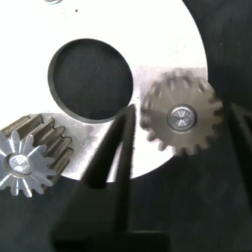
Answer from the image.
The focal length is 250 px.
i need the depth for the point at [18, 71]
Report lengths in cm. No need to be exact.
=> about 15 cm
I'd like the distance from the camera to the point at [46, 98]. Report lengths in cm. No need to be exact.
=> about 16 cm
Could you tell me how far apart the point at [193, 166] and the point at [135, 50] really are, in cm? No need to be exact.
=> about 9 cm
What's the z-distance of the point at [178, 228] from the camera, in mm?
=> about 188 mm
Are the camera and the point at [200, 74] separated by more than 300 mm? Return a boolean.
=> false
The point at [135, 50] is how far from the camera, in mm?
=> about 139 mm
